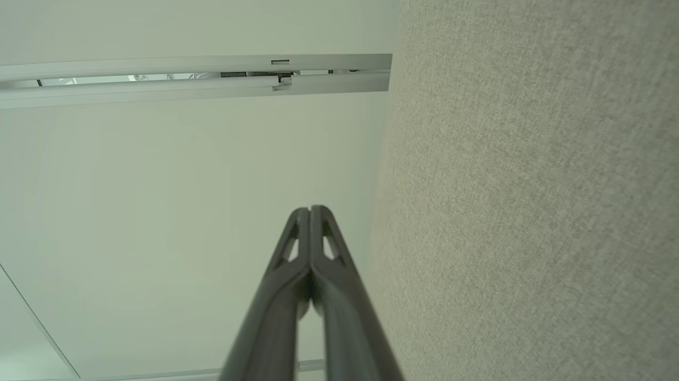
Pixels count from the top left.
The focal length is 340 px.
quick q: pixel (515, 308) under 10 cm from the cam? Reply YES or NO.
NO
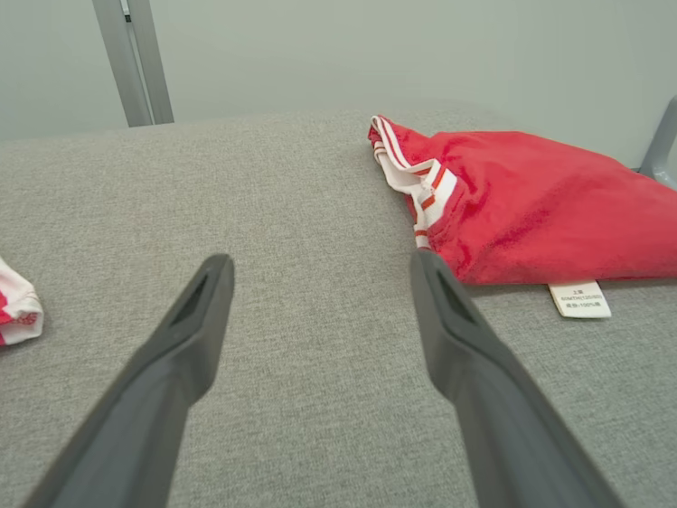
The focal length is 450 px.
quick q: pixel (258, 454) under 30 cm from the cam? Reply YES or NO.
YES
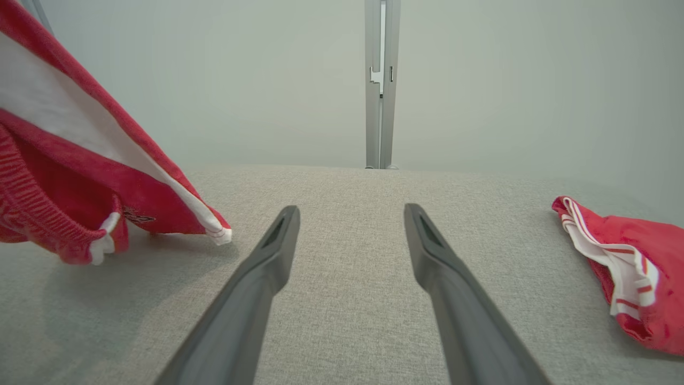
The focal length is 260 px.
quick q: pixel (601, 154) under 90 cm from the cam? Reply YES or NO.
YES
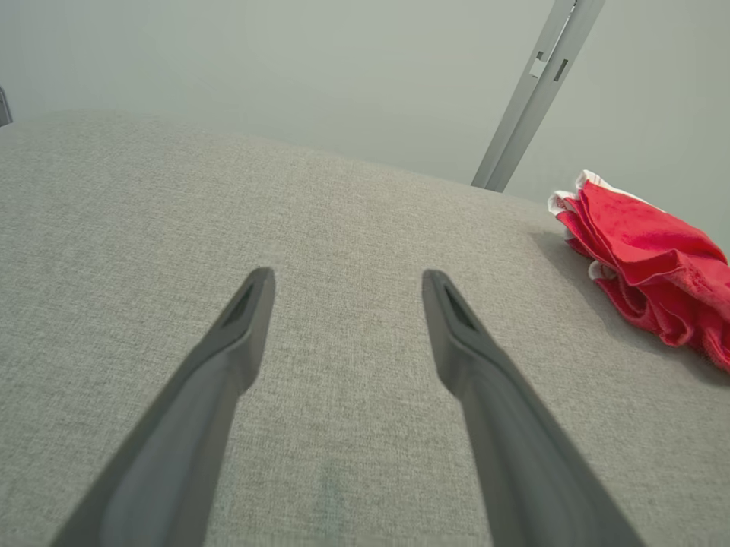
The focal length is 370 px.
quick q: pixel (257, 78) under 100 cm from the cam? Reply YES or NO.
YES
